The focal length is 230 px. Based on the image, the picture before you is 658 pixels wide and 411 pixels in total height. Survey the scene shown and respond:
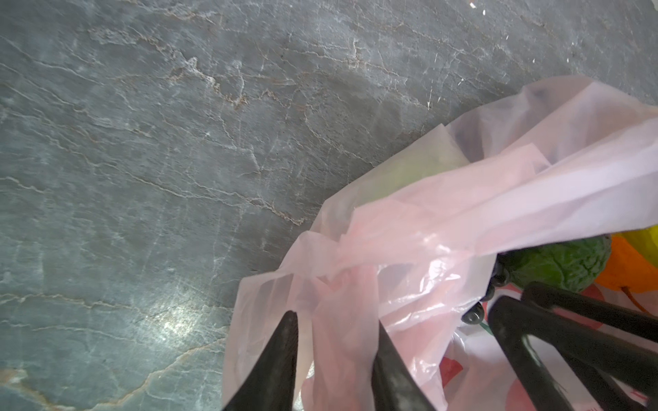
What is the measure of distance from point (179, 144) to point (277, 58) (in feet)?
0.263

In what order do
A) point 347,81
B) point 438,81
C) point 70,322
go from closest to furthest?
1. point 70,322
2. point 347,81
3. point 438,81

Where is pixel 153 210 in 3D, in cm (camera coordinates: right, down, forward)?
(-9.6, 0.7, 12.6)

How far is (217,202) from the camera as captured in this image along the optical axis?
13.6 cm

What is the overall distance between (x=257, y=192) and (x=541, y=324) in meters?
0.143

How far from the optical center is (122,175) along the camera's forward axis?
12.3 cm

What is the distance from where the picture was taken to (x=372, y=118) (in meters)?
0.172

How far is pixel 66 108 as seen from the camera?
0.387ft

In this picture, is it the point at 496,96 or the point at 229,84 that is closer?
the point at 229,84

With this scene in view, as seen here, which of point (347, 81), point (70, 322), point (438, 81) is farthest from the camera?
point (438, 81)

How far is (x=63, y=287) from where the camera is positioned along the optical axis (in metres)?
0.112

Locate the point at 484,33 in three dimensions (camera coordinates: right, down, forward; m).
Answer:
(0.146, -0.143, 0.215)

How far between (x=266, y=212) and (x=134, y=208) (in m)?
0.069

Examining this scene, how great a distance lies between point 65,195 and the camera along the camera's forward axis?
0.115 metres

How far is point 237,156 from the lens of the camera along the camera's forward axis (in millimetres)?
141

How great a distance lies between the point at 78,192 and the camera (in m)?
0.117

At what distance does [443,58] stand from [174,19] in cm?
20.0

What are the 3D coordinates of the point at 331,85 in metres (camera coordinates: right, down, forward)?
(0.002, -0.074, 0.164)

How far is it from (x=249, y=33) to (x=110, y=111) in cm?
9.1

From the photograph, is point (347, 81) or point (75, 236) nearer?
point (75, 236)

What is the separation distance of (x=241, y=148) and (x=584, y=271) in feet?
0.707

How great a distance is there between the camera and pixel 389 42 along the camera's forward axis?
0.596 ft

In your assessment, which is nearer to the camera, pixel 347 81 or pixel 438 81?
pixel 347 81
